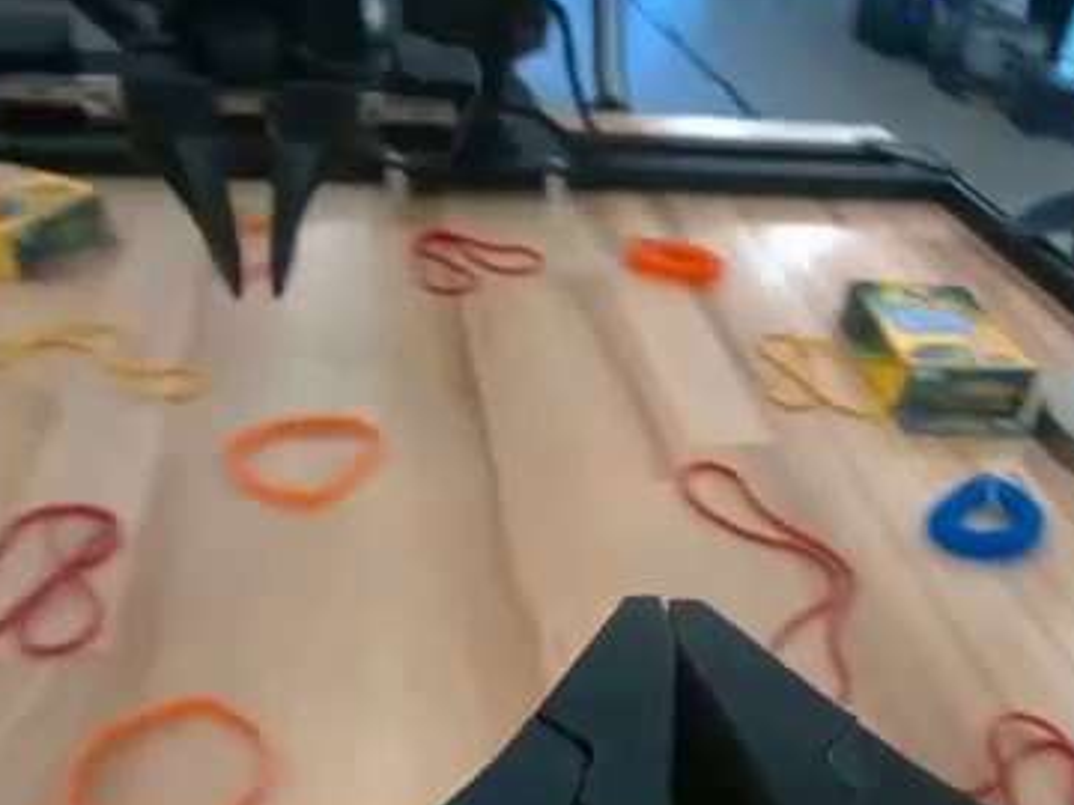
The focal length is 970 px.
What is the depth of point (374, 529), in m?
0.378
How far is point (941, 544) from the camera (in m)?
0.408
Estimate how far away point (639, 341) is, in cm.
52.3
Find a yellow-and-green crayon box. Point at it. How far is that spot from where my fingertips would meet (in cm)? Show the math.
Where the fingertips would meet: at (680, 638), depth: about 10.9 cm
Yellow-and-green crayon box: at (947, 371), depth: about 48.2 cm
Forward = object depth - fingertip depth = 48.2 - 10.9 = 37.3 cm
Right of the fingertips: about 17.0 cm
Down from the fingertips: about -7.0 cm
Straight-line distance = sqrt(forward^2 + right^2 + down^2) = sqrt(37.3^2 + 17.0^2 + (-7.0)^2) = 41.6 cm
